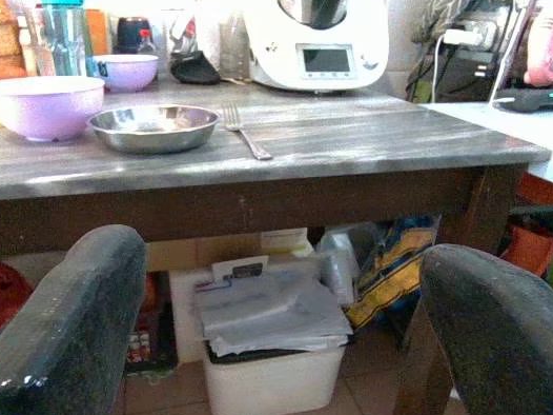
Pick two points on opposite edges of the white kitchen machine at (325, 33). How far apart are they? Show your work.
Physical span ≈ 27.7 cm
Edge pixels: (247, 33), (388, 33)
Span in the image = 388 − 247 = 141 px
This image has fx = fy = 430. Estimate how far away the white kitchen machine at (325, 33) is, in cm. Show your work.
Depth = focal length × physical span / span in the image = 430 × 27.7 / 141 = 84.5 cm
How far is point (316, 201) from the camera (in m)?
0.479
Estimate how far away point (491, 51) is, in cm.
85.0
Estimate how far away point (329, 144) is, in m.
0.501
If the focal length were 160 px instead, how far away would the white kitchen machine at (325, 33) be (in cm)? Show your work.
Depth = focal length × physical span / span in the image = 160 × 27.7 / 141 = 31.4 cm
